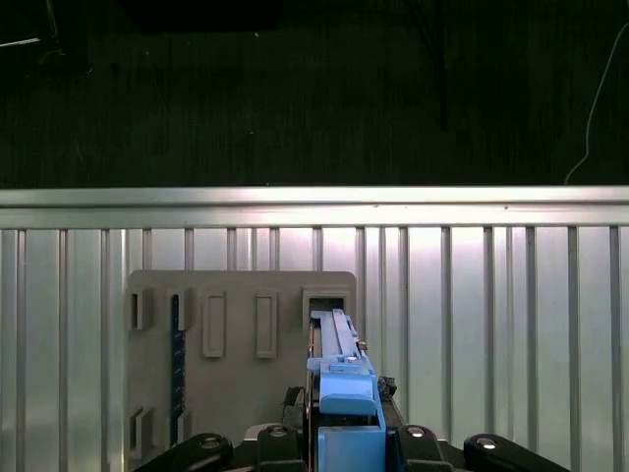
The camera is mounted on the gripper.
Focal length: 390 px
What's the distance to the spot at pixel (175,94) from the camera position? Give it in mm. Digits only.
1188
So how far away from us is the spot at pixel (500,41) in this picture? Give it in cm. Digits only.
118.0
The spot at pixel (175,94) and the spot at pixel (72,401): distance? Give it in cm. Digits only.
104.3
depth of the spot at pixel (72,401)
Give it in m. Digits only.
0.357
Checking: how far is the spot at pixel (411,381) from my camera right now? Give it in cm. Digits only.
36.0
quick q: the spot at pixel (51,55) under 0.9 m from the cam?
no
